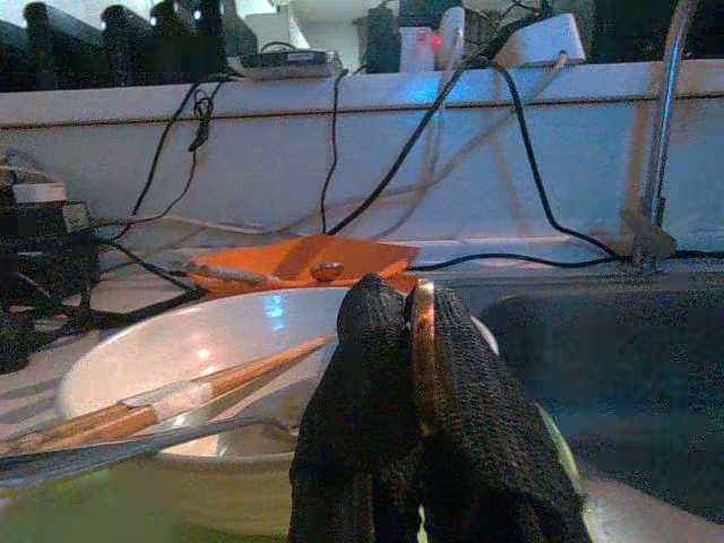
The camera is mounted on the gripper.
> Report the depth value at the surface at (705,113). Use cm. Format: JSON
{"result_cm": 53.8}
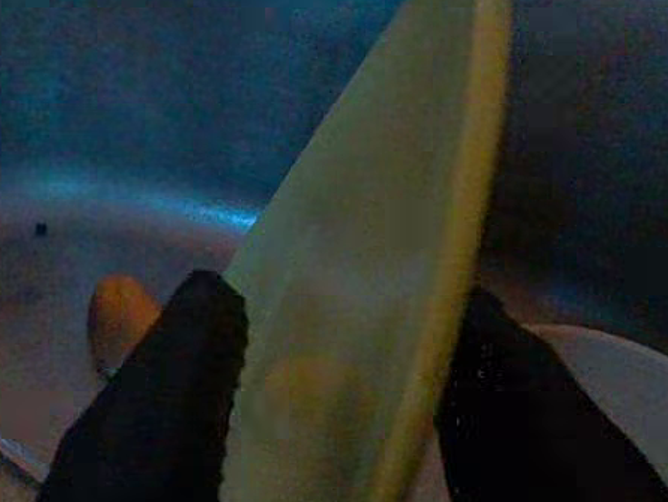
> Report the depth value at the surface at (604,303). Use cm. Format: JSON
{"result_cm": 31.4}
